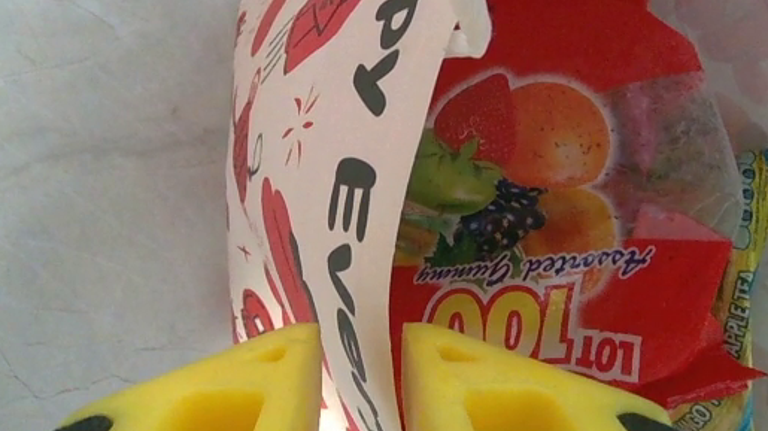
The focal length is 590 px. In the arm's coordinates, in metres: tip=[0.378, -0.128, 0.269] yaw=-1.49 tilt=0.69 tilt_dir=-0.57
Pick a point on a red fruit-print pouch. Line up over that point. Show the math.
Red fruit-print pouch: pixel (561, 221)
Where the gripper would land: (357, 352)
Offset right in the picture: about 0.093 m
Offset up in the picture: about 0.015 m
Picture right, in the arm's axes = (cos(yaw), sin(yaw)) = (cos(-1.49), sin(-1.49)) = (0.081, -0.997)
Picture up, in the arm's axes = (-sin(yaw), cos(yaw)) = (0.997, 0.081)
Move = offset right * picture right + offset up * picture up = 0.093 * (0.081, -0.997) + 0.015 * (0.997, 0.081) = (0.022, -0.092) m
Target = tip + move = (0.378, -0.128) + (0.022, -0.092) = (0.400, -0.220) m
Length of the move = sqrt(0.022^2 + (-0.092)^2) = 0.095 m
Lined up already (within 0.02 m)? 0.095 >= 0.02, so no
